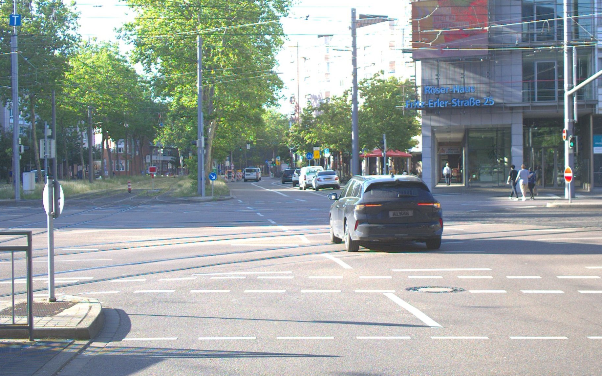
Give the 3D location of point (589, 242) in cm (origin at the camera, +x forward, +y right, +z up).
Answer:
(2275, 584, -109)

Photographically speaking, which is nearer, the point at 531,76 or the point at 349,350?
the point at 349,350

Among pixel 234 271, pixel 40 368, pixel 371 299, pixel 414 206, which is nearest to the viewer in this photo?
pixel 40 368

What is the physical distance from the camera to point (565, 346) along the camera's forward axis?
991cm

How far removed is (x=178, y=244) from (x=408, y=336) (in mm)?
13803

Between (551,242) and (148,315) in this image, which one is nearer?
(148,315)

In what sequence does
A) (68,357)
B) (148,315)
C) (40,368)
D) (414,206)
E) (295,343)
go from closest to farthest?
(40,368) → (68,357) → (295,343) → (148,315) → (414,206)

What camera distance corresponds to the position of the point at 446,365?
29.6 ft

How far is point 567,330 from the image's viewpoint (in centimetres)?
1094

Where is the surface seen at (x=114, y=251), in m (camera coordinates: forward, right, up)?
(21.76, -3.62, -1.21)

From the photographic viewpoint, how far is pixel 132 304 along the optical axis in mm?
12940

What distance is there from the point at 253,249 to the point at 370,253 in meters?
2.57

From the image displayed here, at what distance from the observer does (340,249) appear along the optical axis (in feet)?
71.1

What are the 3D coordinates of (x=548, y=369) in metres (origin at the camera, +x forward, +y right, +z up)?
(8.71, 1.91, -1.39)

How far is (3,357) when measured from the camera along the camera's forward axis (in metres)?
9.15

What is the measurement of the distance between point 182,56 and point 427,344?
200ft

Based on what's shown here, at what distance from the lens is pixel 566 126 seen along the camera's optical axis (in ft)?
221

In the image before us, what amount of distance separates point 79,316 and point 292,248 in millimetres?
11633

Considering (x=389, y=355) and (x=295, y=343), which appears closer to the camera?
(x=389, y=355)

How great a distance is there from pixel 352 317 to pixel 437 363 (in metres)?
2.87

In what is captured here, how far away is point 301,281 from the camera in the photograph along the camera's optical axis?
15603mm

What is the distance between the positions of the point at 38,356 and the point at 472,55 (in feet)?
181

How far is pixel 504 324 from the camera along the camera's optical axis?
11347 mm
